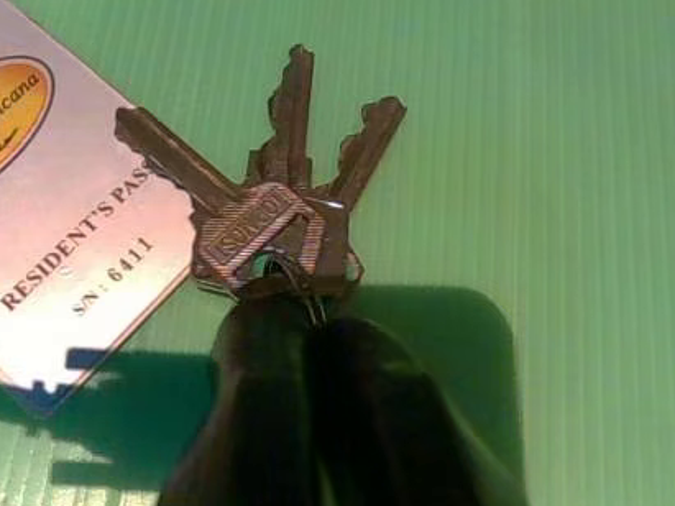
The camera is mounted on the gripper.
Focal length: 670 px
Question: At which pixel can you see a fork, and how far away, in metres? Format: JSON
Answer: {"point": null, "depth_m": null}

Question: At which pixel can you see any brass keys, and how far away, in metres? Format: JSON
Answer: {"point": [263, 181], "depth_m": 0.115}

